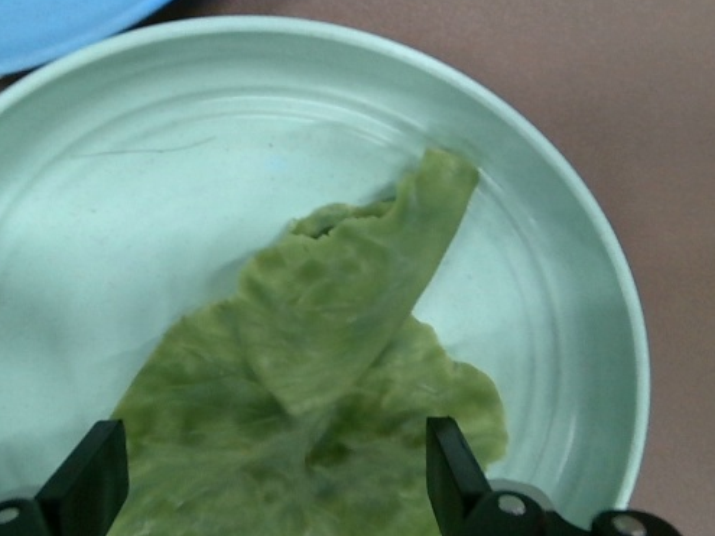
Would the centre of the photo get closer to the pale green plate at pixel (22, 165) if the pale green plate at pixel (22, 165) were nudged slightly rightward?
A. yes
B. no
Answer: A. yes
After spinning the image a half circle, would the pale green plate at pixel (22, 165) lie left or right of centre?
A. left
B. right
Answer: B. right
